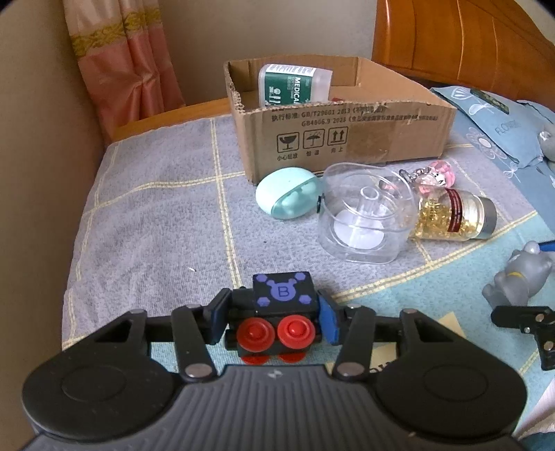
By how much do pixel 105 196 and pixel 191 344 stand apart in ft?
0.82

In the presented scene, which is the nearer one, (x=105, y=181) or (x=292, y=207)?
(x=292, y=207)

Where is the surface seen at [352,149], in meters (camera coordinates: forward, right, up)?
(0.241, 0.078, 0.083)

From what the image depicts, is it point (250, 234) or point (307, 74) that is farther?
point (307, 74)

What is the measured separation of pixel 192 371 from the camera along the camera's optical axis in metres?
0.06

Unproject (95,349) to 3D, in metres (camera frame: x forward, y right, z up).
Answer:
(0.058, -0.053, -0.035)

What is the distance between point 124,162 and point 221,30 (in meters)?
0.70

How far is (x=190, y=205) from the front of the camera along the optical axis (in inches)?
9.14

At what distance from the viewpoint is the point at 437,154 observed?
0.27 m

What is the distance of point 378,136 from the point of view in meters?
0.23

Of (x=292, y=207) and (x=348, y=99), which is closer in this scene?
(x=292, y=207)

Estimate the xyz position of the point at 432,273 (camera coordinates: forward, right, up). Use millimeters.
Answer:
(181, 128, -32)

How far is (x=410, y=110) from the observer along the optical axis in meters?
0.21

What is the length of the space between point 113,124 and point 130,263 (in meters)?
0.57

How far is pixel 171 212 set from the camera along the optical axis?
8.90 inches

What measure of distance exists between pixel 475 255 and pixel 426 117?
15.3cm

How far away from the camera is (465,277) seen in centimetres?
17.5

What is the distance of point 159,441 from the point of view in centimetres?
3.4

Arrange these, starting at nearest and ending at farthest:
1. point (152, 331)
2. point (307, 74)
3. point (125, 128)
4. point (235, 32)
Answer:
point (152, 331) < point (307, 74) < point (125, 128) < point (235, 32)

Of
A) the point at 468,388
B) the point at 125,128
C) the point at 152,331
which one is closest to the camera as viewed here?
the point at 468,388

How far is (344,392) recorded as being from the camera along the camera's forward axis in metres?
0.05

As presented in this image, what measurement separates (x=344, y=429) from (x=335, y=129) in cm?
22.8

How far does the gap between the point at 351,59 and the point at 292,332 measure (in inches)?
18.52
